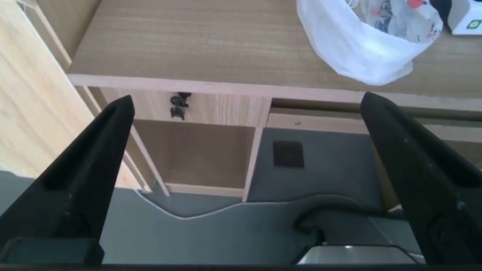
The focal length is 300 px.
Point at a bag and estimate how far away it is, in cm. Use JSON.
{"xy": [367, 40], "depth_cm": 35.0}
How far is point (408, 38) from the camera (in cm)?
43.7
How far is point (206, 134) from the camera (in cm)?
103.8
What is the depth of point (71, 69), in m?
0.44
